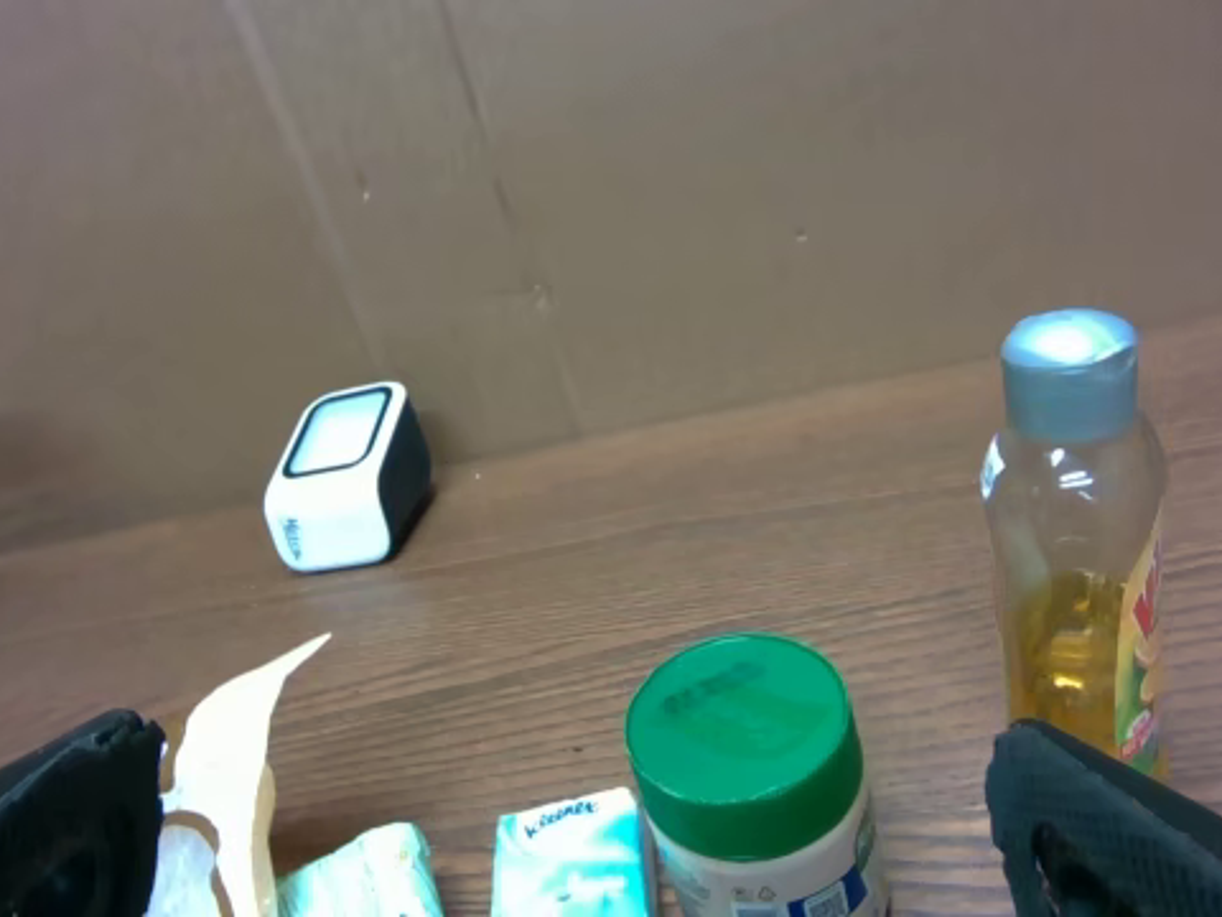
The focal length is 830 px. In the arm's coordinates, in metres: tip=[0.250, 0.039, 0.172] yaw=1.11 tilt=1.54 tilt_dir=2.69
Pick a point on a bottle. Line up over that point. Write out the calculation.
Bottle: pixel (1075, 548)
Where the gripper would land: below the picture
Error right in the picture ≈ 0.108 m
Error up in the picture ≈ 0.113 m
Picture right, in the arm's axes = (cos(yaw), sin(yaw)) = (cos(1.11), sin(1.11)) = (0.445, 0.896)
Picture up, in the arm's axes = (-sin(yaw), cos(yaw)) = (-0.896, 0.445)
Move = error right * picture right + error up * picture up = 0.108 * (0.445, 0.896) + 0.113 * (-0.896, 0.445) = (-0.053, 0.147) m
Goal = tip + move = (0.250, 0.039) + (-0.053, 0.147) = (0.197, 0.186) m
Length of the move = sqrt((-0.053)^2 + 0.147^2) = 0.156 m
Already lined up (within 0.02 m)? 0.156 >= 0.02, so no
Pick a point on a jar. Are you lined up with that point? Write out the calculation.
Jar: pixel (752, 765)
Where the gripper would land: below the picture
Error right in the picture ≈ 0.012 m
Error up in the picture ≈ 0.090 m
Picture right, in the arm's axes = (cos(yaw), sin(yaw)) = (cos(1.11), sin(1.11)) = (0.445, 0.896)
Picture up, in the arm's axes = (-sin(yaw), cos(yaw)) = (-0.896, 0.445)
Move = error right * picture right + error up * picture up = 0.012 * (0.445, 0.896) + 0.090 * (-0.896, 0.445) = (-0.075, 0.051) m
Goal = tip + move = (0.250, 0.039) + (-0.075, 0.051) = (0.175, 0.090) m
Length of the move = sqrt((-0.075)^2 + 0.051^2) = 0.091 m
Lined up (within 0.02 m)? 0.091 >= 0.02, so no
